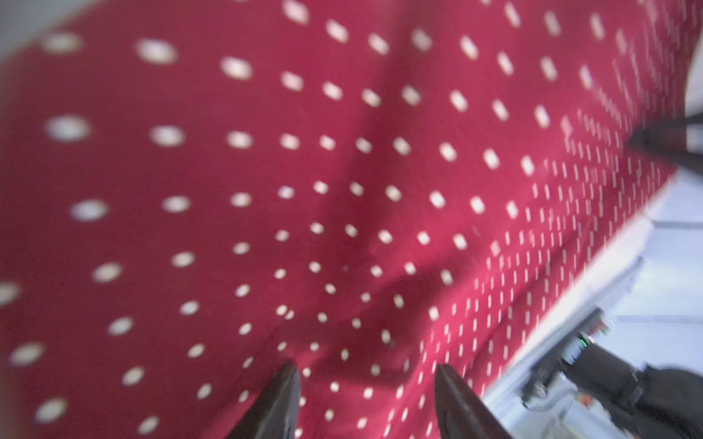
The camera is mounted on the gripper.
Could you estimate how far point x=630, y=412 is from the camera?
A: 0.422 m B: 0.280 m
B

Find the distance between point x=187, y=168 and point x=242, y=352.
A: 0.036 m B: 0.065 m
B

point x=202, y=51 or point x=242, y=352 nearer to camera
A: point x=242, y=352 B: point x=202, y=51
B

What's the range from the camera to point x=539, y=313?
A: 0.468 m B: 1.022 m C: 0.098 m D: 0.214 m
D

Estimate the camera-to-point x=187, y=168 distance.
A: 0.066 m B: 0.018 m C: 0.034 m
A

